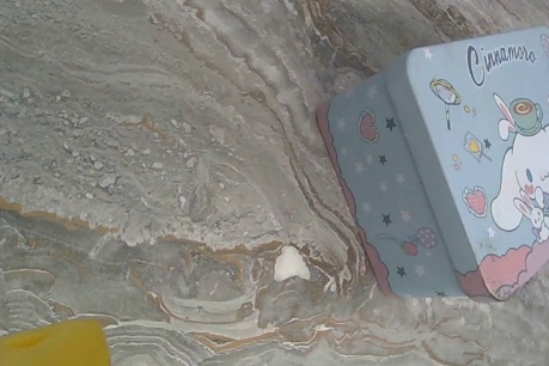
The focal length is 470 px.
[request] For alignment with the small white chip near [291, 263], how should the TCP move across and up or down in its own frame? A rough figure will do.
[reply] Left: 2 cm, down: 8 cm
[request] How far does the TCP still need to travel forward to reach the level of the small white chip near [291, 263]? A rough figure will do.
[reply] About 13 cm
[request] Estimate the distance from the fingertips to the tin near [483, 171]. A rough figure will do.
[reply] About 16 cm
